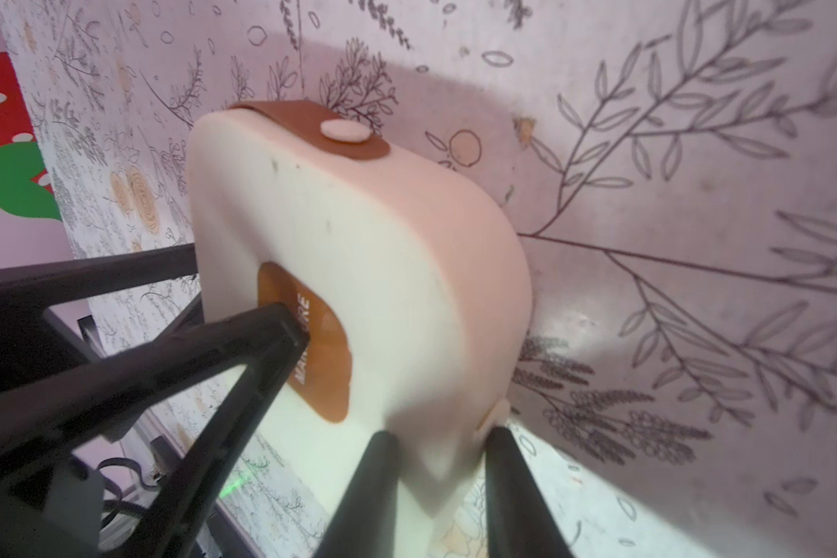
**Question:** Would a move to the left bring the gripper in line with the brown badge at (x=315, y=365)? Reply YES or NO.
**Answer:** YES

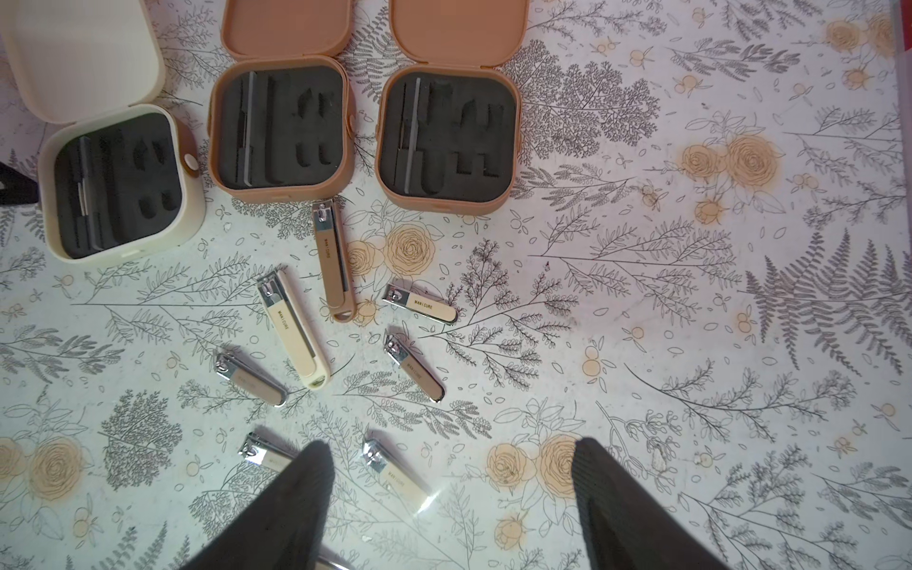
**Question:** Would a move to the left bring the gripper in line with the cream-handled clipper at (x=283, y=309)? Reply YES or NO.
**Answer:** YES

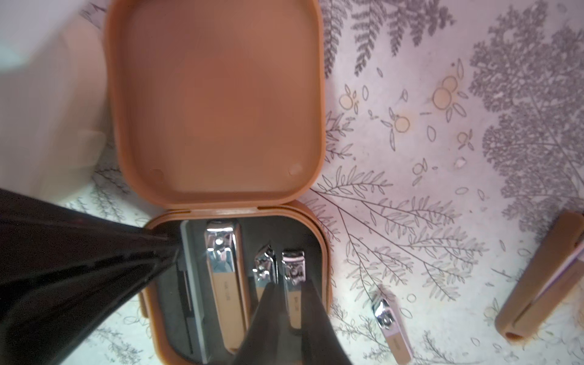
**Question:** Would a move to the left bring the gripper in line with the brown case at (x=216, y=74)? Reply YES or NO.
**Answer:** YES

